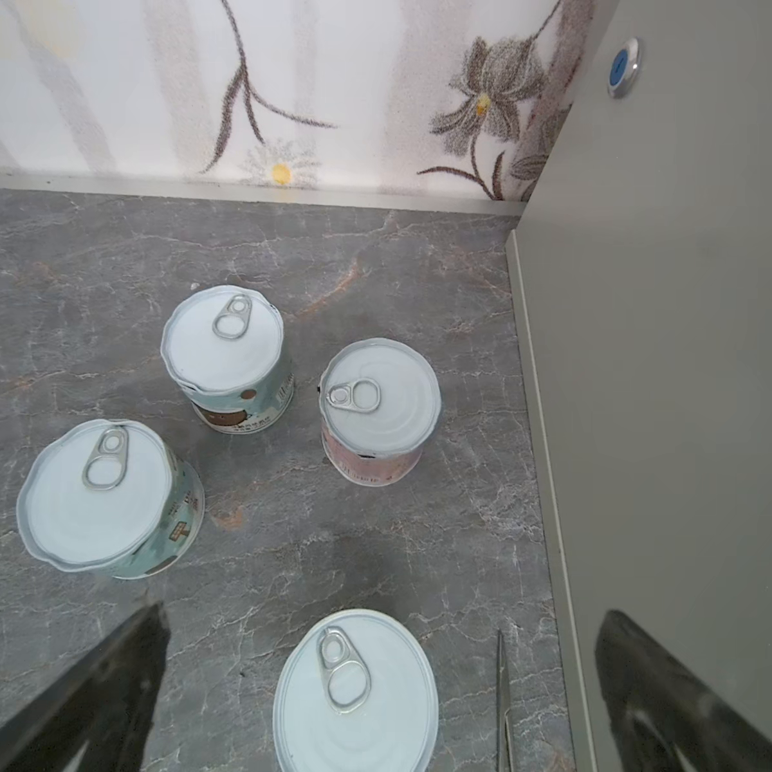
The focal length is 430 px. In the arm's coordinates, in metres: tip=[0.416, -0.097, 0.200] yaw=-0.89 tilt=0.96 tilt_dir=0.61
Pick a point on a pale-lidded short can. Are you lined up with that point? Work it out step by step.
Pale-lidded short can: pixel (355, 702)
Going straight down, the gripper lands at: (349, 628)
Offset right in the picture ≈ 0.003 m
Offset up in the picture ≈ -0.028 m
Picture right, in the arm's axes = (cos(yaw), sin(yaw)) = (cos(-0.89), sin(-0.89)) = (0.629, -0.777)
Picture up, in the arm's axes = (-sin(yaw), cos(yaw)) = (0.777, 0.629)
Move = offset right · picture right + offset up · picture up = 0.003 · (0.629, -0.777) + (-0.028) · (0.777, 0.629) = (-0.020, -0.020) m
Goal = tip + move = (0.416, -0.097) + (-0.020, -0.020) = (0.396, -0.117) m
Distance to move = √((-0.020)² + (-0.020)²) = 0.028 m
Lined up (within 0.02 m)? 0.028 ≥ 0.02, so no
